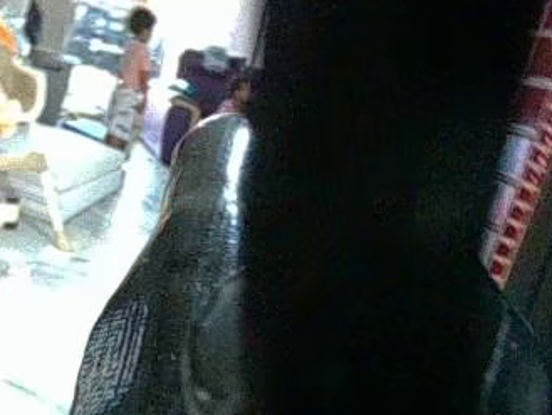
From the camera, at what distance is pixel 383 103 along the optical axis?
0.065 metres

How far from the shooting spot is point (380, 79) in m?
0.064

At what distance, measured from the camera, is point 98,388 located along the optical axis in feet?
0.208

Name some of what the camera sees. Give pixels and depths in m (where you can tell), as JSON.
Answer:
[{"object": "dark handle", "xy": [406, 78], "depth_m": 0.064}, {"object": "person", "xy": [140, 59]}]

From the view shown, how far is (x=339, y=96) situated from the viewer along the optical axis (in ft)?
0.214

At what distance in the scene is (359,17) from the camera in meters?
0.062
